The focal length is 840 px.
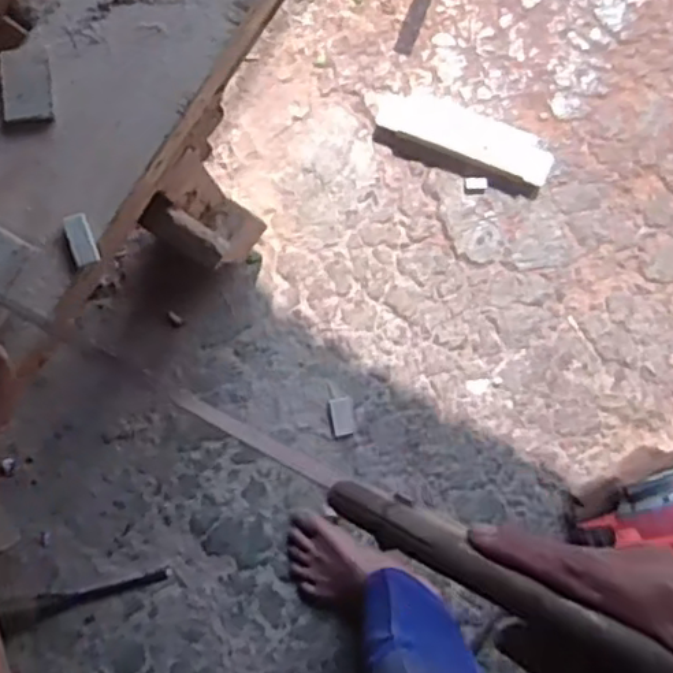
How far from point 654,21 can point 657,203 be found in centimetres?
30.4

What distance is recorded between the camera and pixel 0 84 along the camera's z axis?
1.985ft

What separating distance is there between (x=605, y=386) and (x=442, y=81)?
0.54 metres

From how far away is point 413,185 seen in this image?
1320 millimetres

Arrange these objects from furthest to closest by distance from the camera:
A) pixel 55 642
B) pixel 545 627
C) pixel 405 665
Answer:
pixel 55 642
pixel 405 665
pixel 545 627

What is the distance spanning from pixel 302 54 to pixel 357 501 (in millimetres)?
1041

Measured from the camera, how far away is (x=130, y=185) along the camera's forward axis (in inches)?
24.20

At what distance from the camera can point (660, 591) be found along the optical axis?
1.292ft

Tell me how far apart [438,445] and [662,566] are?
0.91 m

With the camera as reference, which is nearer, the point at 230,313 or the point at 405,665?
the point at 405,665

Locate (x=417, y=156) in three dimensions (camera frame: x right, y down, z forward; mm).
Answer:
(130, -290, 1326)

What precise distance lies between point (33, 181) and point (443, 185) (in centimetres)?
83.0

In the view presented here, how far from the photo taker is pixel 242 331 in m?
1.30

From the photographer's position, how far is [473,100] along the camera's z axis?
1.33 m

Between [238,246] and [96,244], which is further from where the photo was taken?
[238,246]

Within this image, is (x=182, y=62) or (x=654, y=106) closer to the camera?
(x=182, y=62)

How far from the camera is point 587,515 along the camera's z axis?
127.0cm

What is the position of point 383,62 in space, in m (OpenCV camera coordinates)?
(0.077, -0.446, 1.324)

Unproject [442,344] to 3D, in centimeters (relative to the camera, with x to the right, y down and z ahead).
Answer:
(16.4, 0.9, 131.9)

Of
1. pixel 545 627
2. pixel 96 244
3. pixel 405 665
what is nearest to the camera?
pixel 545 627

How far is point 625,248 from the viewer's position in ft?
4.39

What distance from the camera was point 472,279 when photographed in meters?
1.32

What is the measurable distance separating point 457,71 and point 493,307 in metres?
0.39
